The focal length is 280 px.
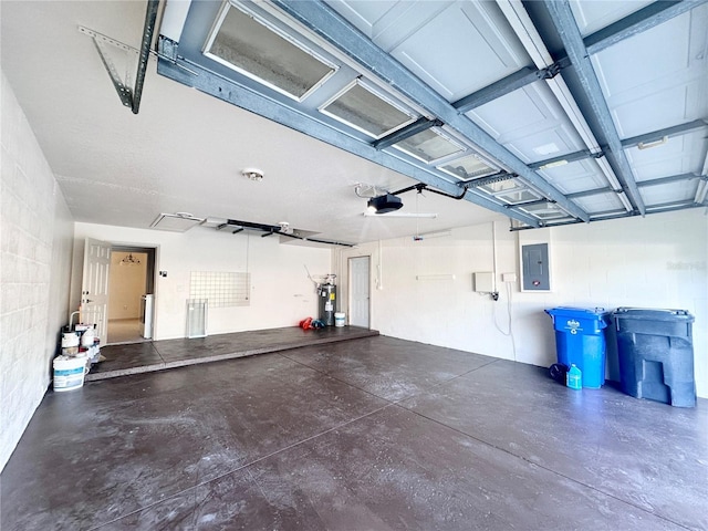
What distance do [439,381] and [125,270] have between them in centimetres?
1129

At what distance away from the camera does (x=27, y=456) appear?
2.15 meters

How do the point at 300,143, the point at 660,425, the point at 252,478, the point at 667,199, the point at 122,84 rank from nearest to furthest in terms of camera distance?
the point at 122,84 < the point at 252,478 < the point at 300,143 < the point at 660,425 < the point at 667,199

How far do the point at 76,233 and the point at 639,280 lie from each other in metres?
9.32

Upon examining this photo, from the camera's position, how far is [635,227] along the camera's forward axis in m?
3.98

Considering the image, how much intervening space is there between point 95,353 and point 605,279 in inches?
302

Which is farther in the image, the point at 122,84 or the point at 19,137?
the point at 19,137

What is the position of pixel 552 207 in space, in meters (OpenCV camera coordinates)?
(2.77, -0.81, 3.95)

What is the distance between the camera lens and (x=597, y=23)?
1.26 metres

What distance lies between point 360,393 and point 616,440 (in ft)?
8.02

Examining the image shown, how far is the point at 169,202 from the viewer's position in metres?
4.14

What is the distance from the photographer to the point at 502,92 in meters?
1.63

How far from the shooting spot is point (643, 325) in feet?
11.1

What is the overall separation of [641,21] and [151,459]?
12.5ft

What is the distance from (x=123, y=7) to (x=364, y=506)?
9.29 feet

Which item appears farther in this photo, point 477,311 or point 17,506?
point 477,311

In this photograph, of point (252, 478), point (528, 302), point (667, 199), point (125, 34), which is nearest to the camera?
point (125, 34)

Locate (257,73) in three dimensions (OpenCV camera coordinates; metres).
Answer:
(-0.55, -1.09, 1.62)

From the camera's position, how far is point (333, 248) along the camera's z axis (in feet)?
29.2

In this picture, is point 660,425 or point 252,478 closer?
point 252,478

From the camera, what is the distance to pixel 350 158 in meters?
2.62

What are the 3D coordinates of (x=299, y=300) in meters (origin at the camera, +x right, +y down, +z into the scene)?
(-1.61, 1.03, 8.34)

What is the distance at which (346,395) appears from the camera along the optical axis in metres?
3.41
